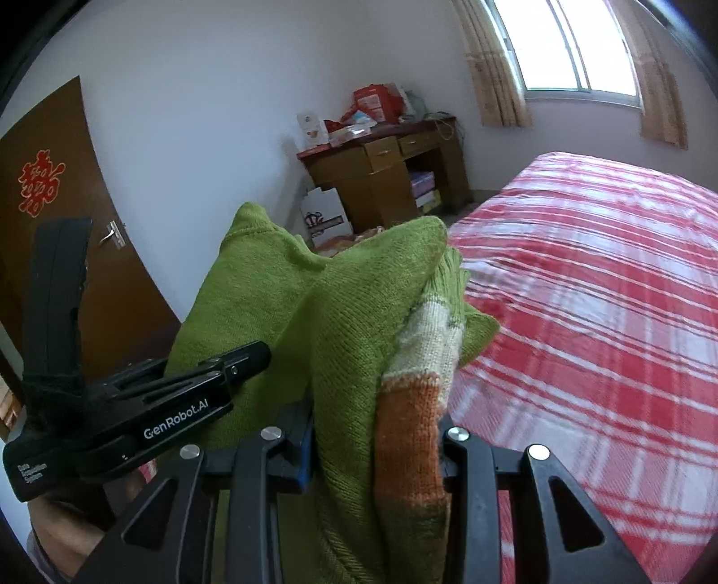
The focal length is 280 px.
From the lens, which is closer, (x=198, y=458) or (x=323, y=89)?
(x=198, y=458)

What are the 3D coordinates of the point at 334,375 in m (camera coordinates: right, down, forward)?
(-0.009, 0.021, 0.088)

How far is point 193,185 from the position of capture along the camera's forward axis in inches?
46.62

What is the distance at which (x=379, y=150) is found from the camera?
4.344 feet

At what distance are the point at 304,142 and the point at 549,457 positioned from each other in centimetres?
185.6

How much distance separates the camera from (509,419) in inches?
6.21

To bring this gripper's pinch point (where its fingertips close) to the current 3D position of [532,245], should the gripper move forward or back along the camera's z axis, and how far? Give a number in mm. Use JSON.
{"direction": "forward", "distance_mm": 192}

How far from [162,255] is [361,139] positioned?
1.203m

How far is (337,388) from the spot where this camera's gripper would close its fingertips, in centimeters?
4.6

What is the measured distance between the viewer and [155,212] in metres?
1.080

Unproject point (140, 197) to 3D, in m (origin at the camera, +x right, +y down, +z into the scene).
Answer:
(-1.134, -0.585, 0.993)

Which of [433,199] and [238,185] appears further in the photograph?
[433,199]

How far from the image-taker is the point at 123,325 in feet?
3.352

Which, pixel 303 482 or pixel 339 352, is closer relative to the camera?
pixel 303 482

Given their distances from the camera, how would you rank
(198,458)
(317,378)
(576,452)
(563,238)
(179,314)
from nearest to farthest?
1. (198,458)
2. (317,378)
3. (576,452)
4. (563,238)
5. (179,314)

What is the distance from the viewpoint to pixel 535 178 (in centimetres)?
58.1

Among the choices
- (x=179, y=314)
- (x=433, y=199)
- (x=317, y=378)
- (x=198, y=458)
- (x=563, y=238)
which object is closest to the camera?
(x=198, y=458)

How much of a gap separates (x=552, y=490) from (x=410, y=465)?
0.044m

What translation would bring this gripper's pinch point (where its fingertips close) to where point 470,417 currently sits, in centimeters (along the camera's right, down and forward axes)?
(7.4, 3.5, 4.0)

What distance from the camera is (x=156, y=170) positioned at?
3.315 ft

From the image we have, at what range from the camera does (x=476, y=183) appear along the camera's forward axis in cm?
195.0

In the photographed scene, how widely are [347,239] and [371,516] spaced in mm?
1589

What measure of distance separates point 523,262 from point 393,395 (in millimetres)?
297

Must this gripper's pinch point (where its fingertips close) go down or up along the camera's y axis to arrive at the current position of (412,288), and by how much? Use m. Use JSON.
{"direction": "up", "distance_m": 0.045}

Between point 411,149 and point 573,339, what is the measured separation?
5.479ft

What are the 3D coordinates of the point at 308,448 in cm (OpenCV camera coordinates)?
(-1.6, 4.3, 7.8)

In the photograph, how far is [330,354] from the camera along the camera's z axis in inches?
3.58
